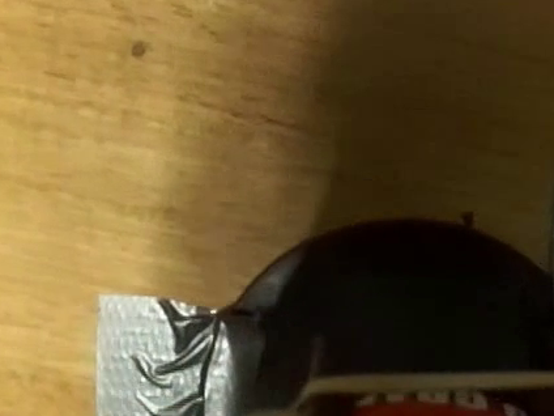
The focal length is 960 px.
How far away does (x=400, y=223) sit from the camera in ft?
0.808

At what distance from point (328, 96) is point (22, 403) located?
0.121 m

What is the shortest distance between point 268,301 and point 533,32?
94 millimetres

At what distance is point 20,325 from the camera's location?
0.855ft

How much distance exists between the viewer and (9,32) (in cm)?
24.0

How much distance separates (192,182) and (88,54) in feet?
0.135

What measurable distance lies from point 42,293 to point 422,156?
0.107 metres

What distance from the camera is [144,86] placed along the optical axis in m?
0.242

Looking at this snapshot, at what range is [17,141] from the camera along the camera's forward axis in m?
0.247

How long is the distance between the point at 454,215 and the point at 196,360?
0.079 meters

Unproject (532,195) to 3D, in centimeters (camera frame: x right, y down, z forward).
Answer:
(6.5, -0.3, 24.5)

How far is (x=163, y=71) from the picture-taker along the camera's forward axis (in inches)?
9.48

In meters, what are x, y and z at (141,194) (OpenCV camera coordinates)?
(-0.035, -0.003, 0.249)

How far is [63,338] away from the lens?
261mm

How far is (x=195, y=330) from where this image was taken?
0.257 metres

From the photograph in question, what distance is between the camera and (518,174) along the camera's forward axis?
0.244 m

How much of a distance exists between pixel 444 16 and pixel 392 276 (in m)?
0.064

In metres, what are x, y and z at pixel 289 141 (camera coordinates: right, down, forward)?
(0.003, -0.017, 0.244)
